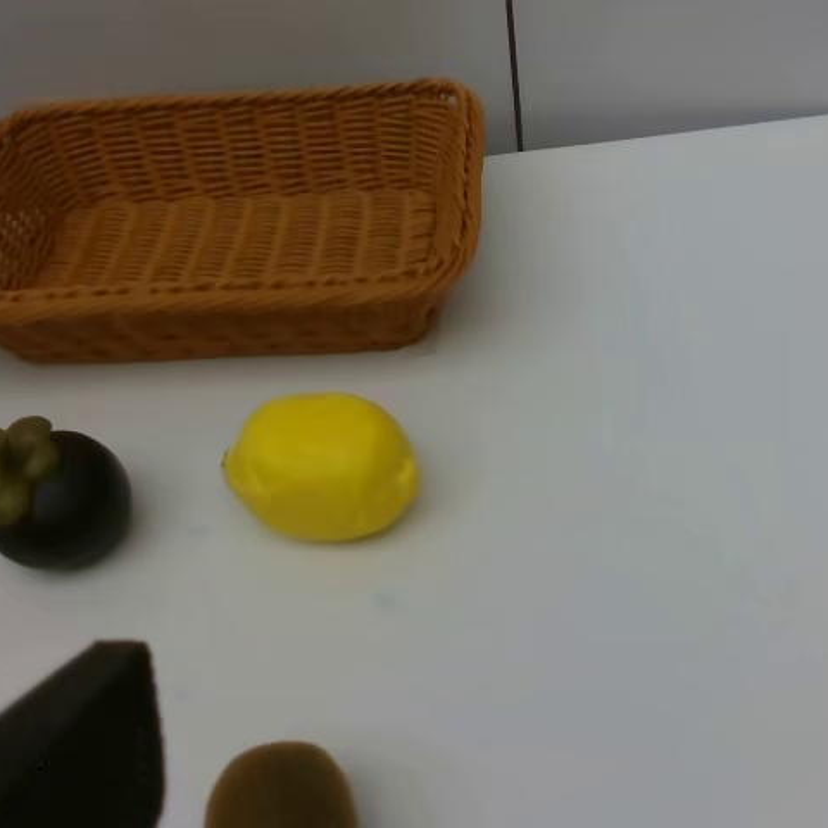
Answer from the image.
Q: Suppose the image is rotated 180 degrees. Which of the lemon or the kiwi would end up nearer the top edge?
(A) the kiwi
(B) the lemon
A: (A) the kiwi
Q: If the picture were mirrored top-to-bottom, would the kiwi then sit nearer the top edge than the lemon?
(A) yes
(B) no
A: (A) yes
